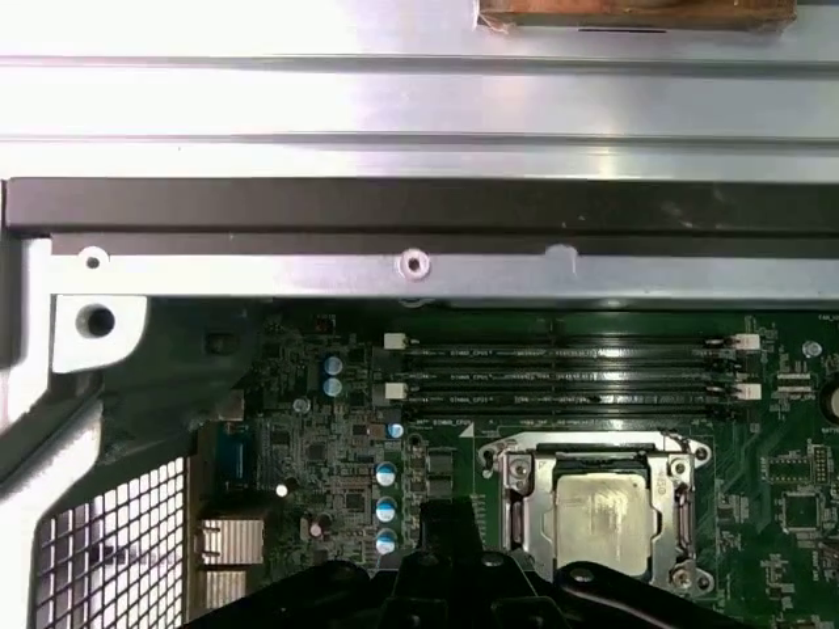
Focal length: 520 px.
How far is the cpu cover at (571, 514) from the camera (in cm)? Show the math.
Physical size ≈ 8.2 cm
Opposite edges: (500, 515), (693, 513)
Apparent size = sqrt((693 - 500)^2 + (515 - 513)^2) = 193 px
Distance from the camera = focal length * physical size / apparent size = 520 * 8.2 / 193 = 22.1 cm
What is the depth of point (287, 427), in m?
0.226
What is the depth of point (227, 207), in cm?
8.0
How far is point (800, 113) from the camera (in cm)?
26.4
